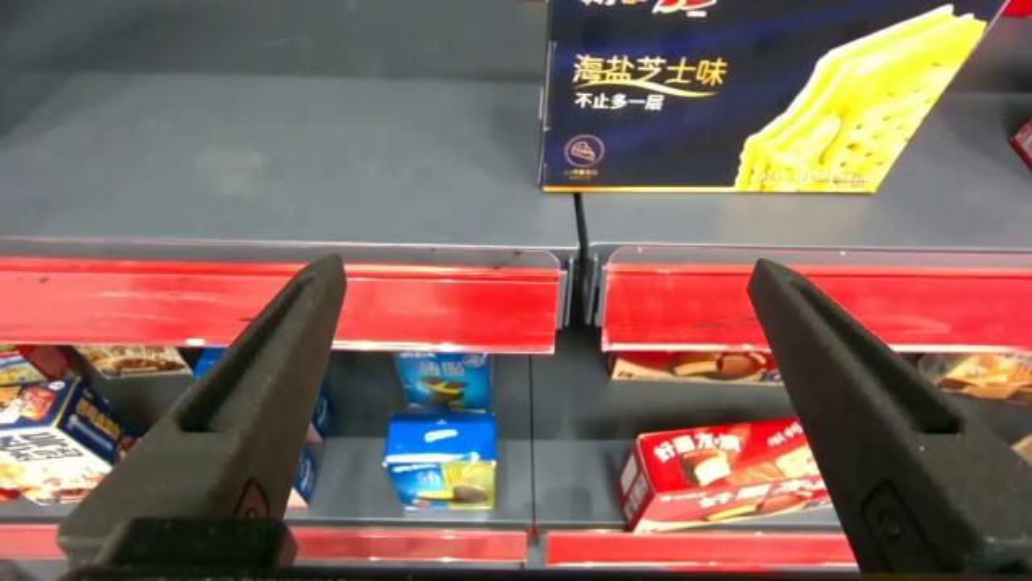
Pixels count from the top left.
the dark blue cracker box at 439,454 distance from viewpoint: 0.45 m
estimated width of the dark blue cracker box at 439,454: 0.10 m
